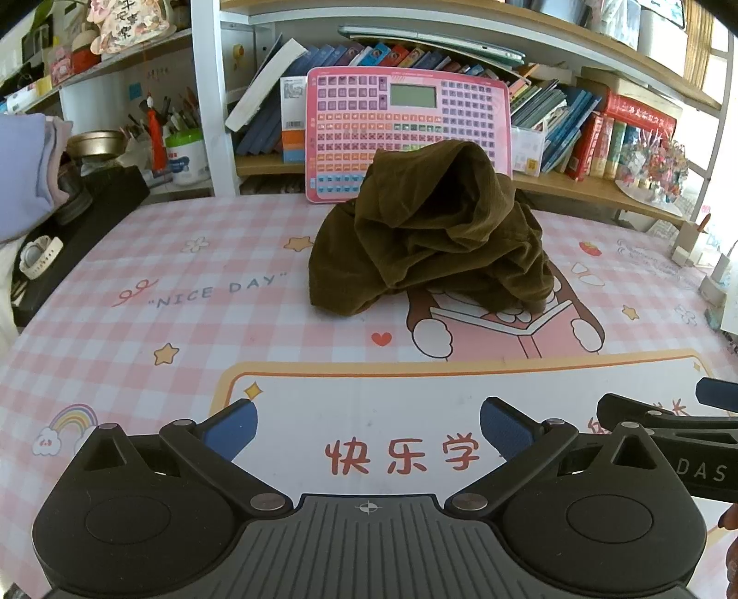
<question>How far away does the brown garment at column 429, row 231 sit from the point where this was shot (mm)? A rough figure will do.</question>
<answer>269</answer>
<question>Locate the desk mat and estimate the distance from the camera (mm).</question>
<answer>column 139, row 277, 347mm</answer>
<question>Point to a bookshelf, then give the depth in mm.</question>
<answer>column 600, row 184, 540mm</answer>
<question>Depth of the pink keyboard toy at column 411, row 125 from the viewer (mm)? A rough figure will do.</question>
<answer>443</answer>
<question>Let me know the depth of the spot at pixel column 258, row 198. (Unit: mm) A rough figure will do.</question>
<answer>496</answer>
